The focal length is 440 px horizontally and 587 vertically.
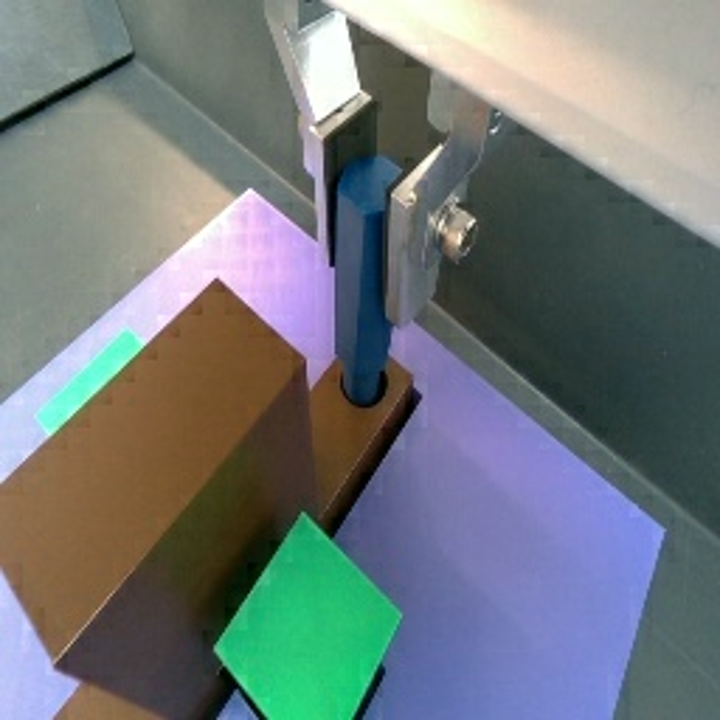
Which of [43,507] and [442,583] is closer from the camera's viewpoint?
[43,507]

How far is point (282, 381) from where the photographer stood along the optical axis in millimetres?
88

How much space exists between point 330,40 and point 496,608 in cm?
14.6

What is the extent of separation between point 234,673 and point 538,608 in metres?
0.109

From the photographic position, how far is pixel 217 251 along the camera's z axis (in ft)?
0.724

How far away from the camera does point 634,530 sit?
16.6 cm

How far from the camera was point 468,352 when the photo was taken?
0.267 m

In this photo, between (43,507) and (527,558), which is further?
(527,558)

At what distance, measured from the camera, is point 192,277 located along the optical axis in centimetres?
21.3

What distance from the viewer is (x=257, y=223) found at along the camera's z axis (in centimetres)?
23.1

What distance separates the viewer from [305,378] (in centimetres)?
9.6

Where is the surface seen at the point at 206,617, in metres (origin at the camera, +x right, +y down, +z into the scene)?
(-0.033, 0.045, 0.100)

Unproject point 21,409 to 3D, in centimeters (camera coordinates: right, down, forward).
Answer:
(-13.5, 1.5, 17.7)

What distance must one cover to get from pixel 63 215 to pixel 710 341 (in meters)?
0.385

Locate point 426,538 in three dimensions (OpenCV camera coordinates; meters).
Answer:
(0.027, 0.050, 0.162)

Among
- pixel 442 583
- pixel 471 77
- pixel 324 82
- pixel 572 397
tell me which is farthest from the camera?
pixel 572 397

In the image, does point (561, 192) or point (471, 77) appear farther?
point (561, 192)

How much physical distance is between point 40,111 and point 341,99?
349mm

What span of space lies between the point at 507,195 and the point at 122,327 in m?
0.199

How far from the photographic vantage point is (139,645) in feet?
0.265

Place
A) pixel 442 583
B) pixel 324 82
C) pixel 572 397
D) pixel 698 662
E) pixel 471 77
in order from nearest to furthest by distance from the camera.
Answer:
pixel 471 77 < pixel 324 82 < pixel 442 583 < pixel 698 662 < pixel 572 397

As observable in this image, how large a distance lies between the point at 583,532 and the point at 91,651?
161 mm

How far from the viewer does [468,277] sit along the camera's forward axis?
0.265m
